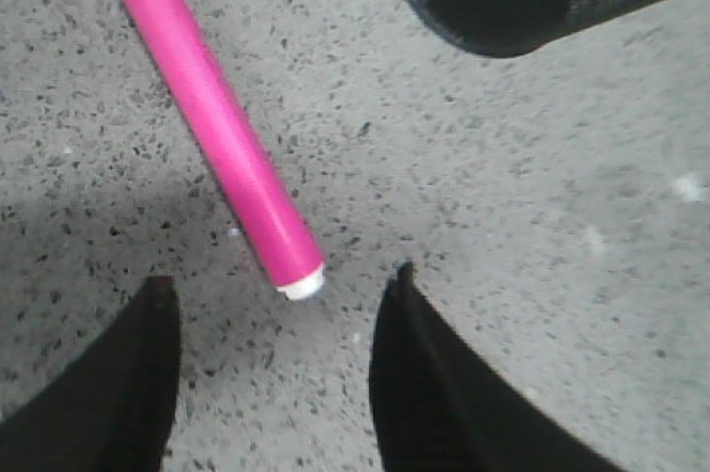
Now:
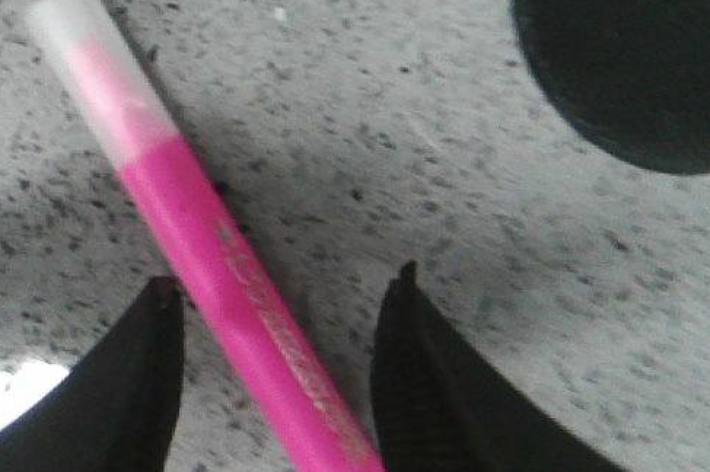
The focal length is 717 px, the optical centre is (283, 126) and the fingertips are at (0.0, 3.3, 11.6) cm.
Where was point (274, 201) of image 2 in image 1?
[228, 39]
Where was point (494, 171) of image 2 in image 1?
[373, 39]
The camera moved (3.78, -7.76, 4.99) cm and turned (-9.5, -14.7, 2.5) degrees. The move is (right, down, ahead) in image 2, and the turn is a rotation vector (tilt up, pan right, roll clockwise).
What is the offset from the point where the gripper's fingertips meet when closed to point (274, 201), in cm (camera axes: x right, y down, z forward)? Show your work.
Same point in image 1: (228, 39)
Lens distortion: small
Corrected for the turn = (228, 39) rotated by (9.5, 14.7, -2.5) degrees = (408, -89)
Shift in y = -89 − 201 = -290 px
Pixels from centre = -89 − 126 = -215 px
Depth = (focal length × move down − pixels from centre × move ahead) / shift = (717 × (-7.76) − (-215) × 4.99) / (-290) = (-5563.92 − (-1072.85)) / (-290) = -4491.07 / (-290) = 15.5 cm
Right of the camera = (x − centre x) × depth / focal length = (274 − 283) × 15.5 / 717 = -0.2 cm
Down from the camera = (y − centre y) × depth / focal length = (201 − 126) × 15.5 / 717 = 1.6 cm
Offset = (right, down, depth) − fingertips = (-0.2, 1.6, 15.5) − (0.0, 3.3, 11.6) = (-0.2, -1.7, 3.9) cm
Between the fingers? no
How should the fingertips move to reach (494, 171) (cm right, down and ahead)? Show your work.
Same point in image 1: (373, 39)
Lens distortion: small
Corrected for the turn = (373, 39) rotated by (9.5, 14.7, -2.5) degrees = (571, -105)
Shift in y = -105 − 171 = -276 px
Pixels from centre = -105 − 126 = -231 px
Depth = (focal length × move down − pixels from centre × move ahead) / shift = (717 × (-7.76) − (-231) × 4.99) / (-276) = (-5563.92 − (-1152.69)) / (-276) = -4411.23 / (-276) = 16.0 cm
Right of the camera = (x − centre x) × depth / focal length = (494 − 283) × 16.0 / 717 = 4.7 cm
Down from the camera = (y − centre y) × depth / focal length = (171 − 126) × 16.0 / 717 = 1.0 cm
Offset = (right, down, depth) − fingertips = (4.7, 1.0, 16.0) − (0.0, 3.3, 11.6) = (4.7, -2.3, 4.4) cm
Between the fingers? no
